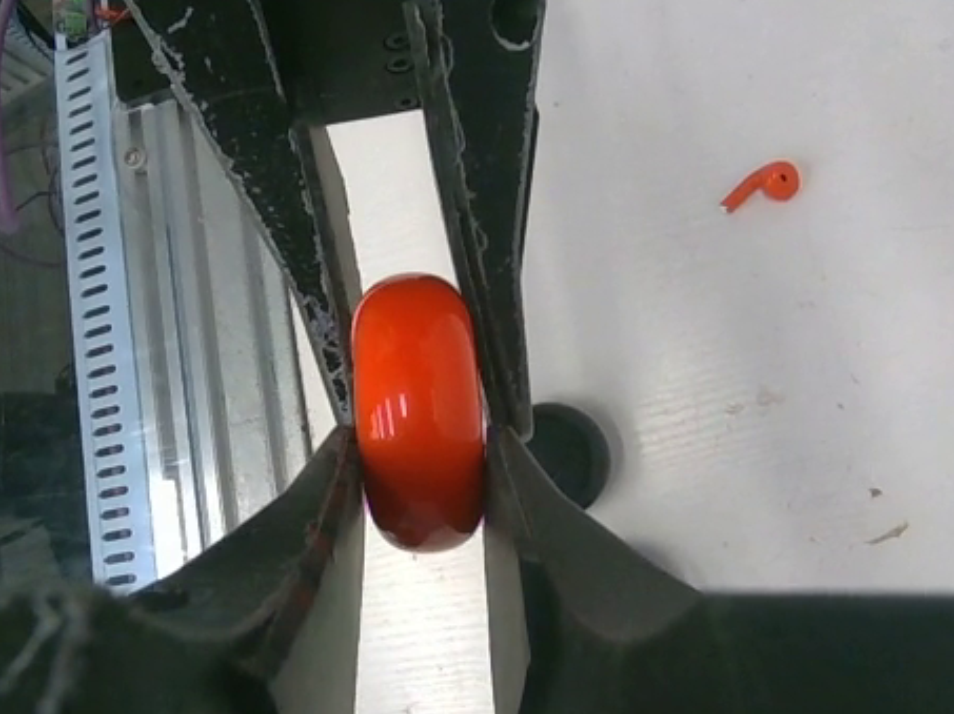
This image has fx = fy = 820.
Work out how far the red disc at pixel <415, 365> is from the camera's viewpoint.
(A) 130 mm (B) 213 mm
A
